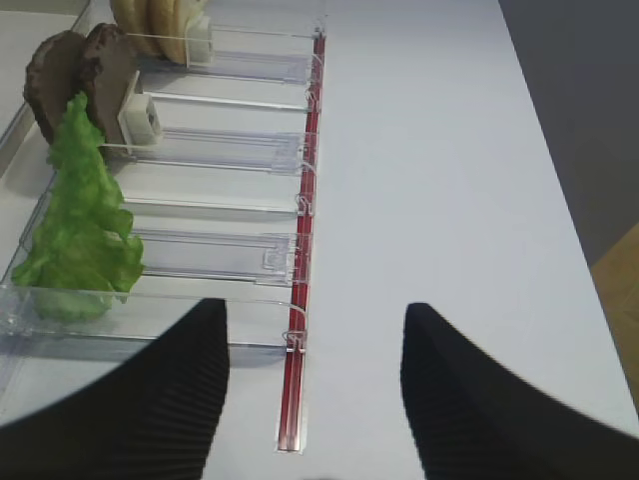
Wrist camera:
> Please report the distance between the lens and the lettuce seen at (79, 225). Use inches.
I'd say 10.5 in.
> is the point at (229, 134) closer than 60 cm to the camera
Yes
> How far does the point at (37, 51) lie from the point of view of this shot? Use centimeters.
The depth is 31.2 cm.
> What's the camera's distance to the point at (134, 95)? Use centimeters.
The point at (134, 95) sits about 36.0 cm away.
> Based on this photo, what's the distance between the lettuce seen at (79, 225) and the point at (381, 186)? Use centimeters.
That's roughly 21.8 cm.
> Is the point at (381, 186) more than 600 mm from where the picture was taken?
No
